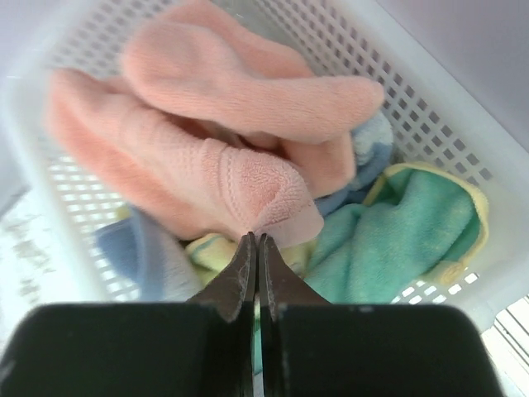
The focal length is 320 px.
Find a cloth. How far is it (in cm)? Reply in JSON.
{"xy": [144, 254], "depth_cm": 20.1}
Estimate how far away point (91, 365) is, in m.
0.030
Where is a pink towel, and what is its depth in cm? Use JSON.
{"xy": [202, 186], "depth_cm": 17.5}
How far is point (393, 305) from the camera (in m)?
0.034
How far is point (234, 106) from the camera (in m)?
0.166
